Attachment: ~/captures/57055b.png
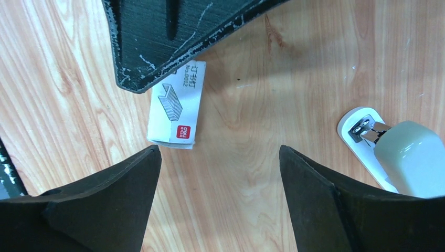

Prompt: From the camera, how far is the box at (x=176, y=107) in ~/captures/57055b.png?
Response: 14.2 cm

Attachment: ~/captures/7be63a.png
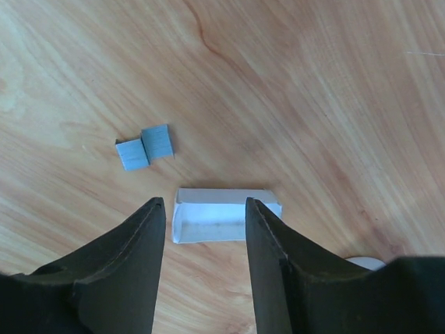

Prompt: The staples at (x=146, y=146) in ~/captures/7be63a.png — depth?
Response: 16.1 cm

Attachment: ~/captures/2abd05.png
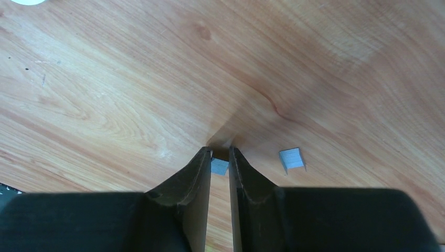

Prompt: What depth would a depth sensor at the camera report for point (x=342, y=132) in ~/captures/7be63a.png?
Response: 18.3 cm

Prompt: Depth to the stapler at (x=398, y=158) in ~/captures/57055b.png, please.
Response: 12.0 cm

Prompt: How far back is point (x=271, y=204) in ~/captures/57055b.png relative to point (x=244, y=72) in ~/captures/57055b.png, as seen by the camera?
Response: 3.0 cm

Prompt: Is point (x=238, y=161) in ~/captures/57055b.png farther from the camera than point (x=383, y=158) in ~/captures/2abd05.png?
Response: yes

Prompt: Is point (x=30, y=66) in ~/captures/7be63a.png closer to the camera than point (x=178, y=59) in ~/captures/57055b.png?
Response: no

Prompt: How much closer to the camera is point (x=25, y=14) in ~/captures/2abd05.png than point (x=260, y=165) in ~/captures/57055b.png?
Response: 6.6 cm

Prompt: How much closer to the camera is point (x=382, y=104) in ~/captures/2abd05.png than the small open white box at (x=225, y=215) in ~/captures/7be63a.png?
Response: 7.3 cm

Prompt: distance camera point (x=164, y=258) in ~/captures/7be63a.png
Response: 21.2 cm

